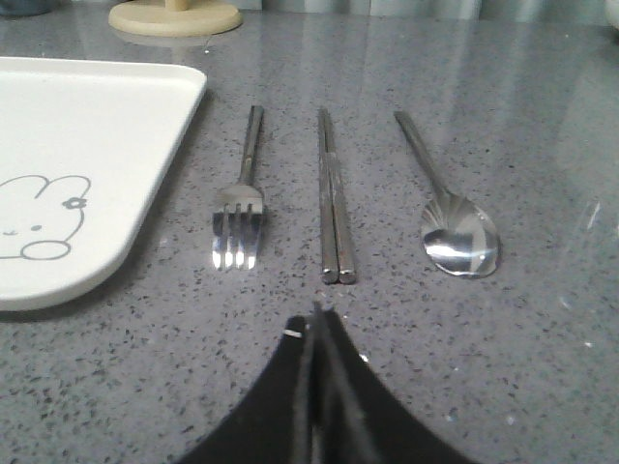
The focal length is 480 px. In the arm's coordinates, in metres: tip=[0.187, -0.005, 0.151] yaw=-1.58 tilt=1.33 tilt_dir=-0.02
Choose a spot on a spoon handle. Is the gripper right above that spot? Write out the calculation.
Spoon handle: pixel (409, 130)
Spot straight below the gripper: (318, 455)
Offset right in the picture ≈ 0.068 m
Offset up in the picture ≈ 0.229 m
Picture right, in the arm's axes = (cos(yaw), sin(yaw)) = (cos(-1.58), sin(-1.58)) = (-0.009, -1.000)
Picture up, in the arm's axes = (-sin(yaw), cos(yaw)) = (1.000, -0.009)
Move = offset right × picture right + offset up × picture up = 0.068 × (-0.009, -1.000) + 0.229 × (1.000, -0.009) = (0.228, -0.070) m
Target = tip + move = (0.187, -0.005) + (0.228, -0.070) = (0.415, -0.075) m
Distance to move = √(0.228² + (-0.070)²) = 0.239 m
Lined up (within 0.02 m)? 0.239 ≥ 0.02, so no
